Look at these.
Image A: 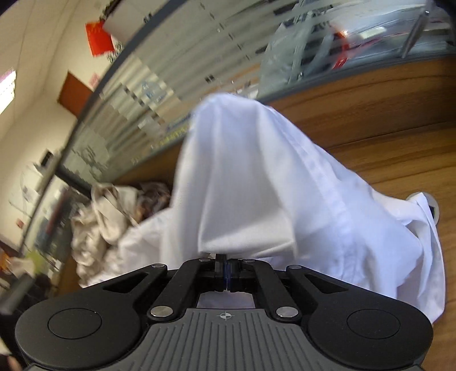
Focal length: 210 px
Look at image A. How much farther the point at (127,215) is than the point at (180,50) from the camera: 31 cm.
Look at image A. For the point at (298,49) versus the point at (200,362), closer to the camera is the point at (200,362).
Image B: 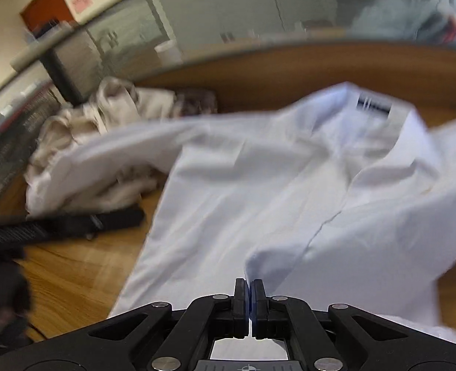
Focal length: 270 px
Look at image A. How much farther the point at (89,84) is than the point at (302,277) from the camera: 235 cm.
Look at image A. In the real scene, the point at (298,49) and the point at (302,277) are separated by 32 cm, point to point.
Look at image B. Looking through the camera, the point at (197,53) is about 59 cm away.
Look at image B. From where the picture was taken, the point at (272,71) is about 56 cm away.
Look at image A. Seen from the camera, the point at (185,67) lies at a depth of 31 cm.
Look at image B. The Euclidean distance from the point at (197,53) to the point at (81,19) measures 37 cm.
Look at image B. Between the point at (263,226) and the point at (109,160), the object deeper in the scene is the point at (109,160).
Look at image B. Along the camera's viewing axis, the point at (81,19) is 58 cm out.
